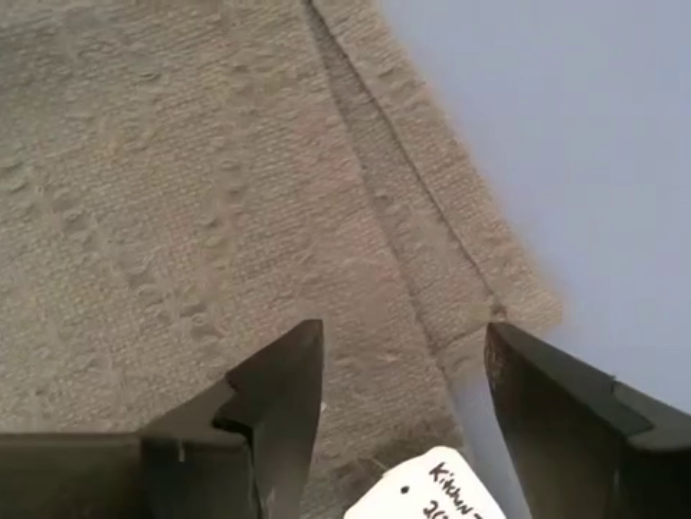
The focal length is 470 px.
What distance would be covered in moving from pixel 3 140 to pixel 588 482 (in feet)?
0.471

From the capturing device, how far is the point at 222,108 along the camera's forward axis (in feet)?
0.395

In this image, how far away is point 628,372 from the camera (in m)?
0.127

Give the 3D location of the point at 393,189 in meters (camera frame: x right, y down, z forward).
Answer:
(0.013, -0.018, 0.124)

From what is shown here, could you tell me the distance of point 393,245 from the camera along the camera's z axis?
0.404 ft

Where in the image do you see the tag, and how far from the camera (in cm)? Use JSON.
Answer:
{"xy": [422, 492], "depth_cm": 11.4}

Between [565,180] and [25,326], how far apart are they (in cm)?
14.4

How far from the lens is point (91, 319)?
0.384ft

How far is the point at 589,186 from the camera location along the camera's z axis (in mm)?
127

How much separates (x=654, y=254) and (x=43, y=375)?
0.539 ft

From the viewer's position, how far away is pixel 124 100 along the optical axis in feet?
0.392

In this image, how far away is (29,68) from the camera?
0.120 m

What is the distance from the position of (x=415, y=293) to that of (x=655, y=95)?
3.49 inches

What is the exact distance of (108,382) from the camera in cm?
11.7

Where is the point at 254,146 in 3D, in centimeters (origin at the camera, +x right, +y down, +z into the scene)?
(-2.3, -2.9, 12.1)
